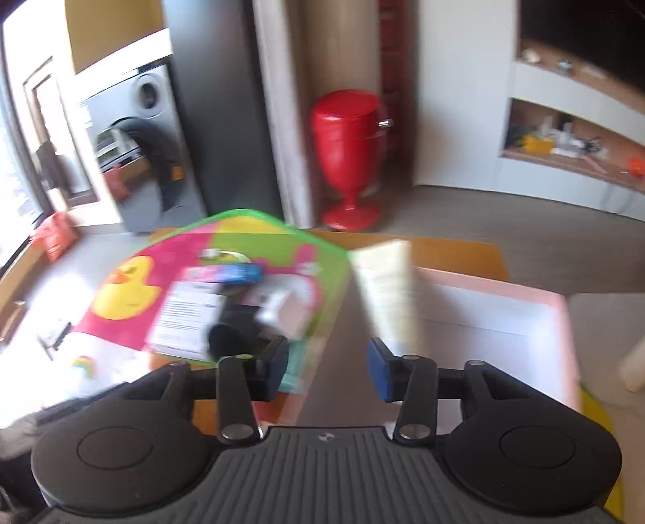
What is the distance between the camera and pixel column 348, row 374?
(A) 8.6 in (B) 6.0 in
(A)
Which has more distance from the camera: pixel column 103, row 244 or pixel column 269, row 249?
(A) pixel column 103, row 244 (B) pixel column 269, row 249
(A)
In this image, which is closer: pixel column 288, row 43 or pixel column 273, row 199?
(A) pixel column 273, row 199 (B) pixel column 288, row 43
(B)
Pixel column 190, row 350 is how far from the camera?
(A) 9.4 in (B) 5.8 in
(A)
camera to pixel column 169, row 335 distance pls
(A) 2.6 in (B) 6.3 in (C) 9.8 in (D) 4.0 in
(C)
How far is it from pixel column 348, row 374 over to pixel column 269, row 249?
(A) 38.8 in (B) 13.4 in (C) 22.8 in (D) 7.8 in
(D)
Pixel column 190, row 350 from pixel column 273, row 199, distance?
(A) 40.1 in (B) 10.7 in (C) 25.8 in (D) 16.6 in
(A)
